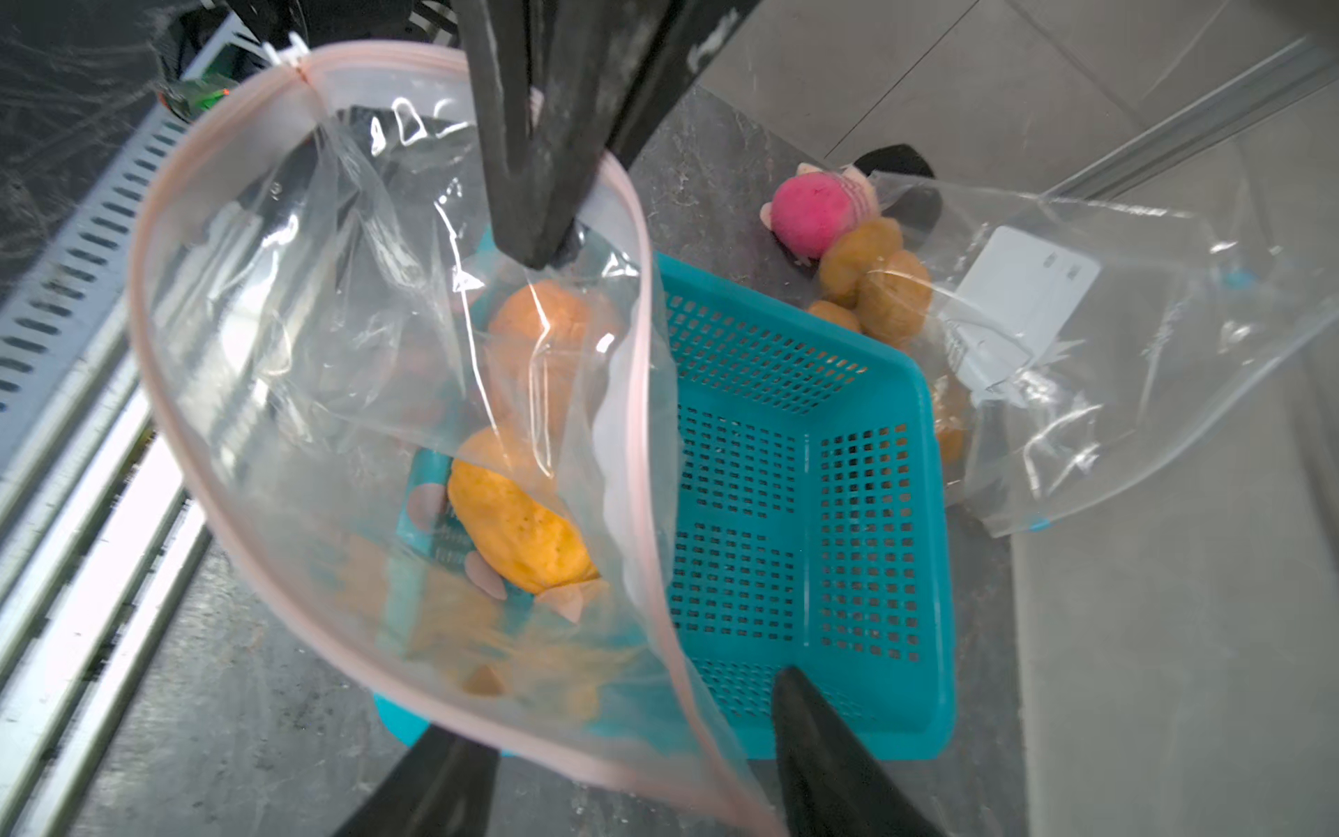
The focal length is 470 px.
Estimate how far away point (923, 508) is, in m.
0.345
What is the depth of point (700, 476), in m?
0.389
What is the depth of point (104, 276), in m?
0.271
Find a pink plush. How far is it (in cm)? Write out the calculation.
Position in the image: (820, 204)
Endpoints: (793, 177), (844, 233)
Size in the image = sqrt((844 - 793)**2 + (233 - 177)**2) = 76 px
Real size ~ 7.6 cm
Distance from the camera = focal length * real size / size in the image = 470 * 7.6 / 76 = 47.0 cm
